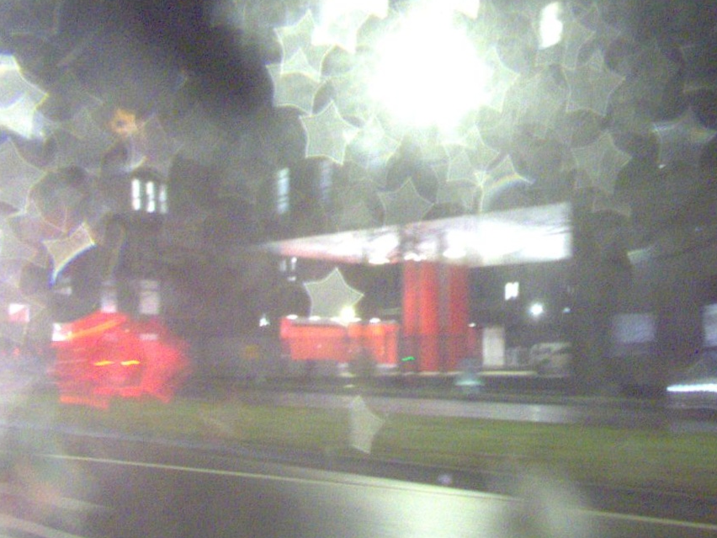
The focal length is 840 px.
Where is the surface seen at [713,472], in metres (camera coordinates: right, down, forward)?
(3.47, 1.94, 7.96)

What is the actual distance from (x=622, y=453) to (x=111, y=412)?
34.8 feet

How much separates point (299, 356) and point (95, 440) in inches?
1197

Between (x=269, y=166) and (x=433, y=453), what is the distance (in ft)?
123

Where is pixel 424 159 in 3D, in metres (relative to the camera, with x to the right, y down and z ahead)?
(3.00, -4.77, 38.08)

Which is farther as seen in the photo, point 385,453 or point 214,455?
point 214,455

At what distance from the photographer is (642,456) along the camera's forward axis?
9.23 meters

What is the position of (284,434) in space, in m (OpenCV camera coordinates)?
(-1.03, 2.28, 11.81)

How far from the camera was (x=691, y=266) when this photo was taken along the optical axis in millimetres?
29130

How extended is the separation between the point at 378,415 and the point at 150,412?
14.7 feet

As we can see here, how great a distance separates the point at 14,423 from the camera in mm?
15117

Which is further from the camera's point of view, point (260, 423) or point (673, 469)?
point (260, 423)

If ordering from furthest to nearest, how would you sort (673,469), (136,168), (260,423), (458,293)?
(136,168), (458,293), (260,423), (673,469)

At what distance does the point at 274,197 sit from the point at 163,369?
13769 mm

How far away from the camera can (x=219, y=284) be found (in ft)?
130

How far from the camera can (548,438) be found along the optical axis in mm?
10946

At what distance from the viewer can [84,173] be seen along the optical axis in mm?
65988

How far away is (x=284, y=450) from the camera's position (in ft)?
33.3

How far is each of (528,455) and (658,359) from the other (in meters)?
22.1

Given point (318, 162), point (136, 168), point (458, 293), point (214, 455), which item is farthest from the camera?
point (136, 168)

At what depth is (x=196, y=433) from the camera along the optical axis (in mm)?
11896

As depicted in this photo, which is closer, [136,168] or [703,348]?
[703,348]

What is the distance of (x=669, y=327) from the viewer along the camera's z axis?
29.4 meters
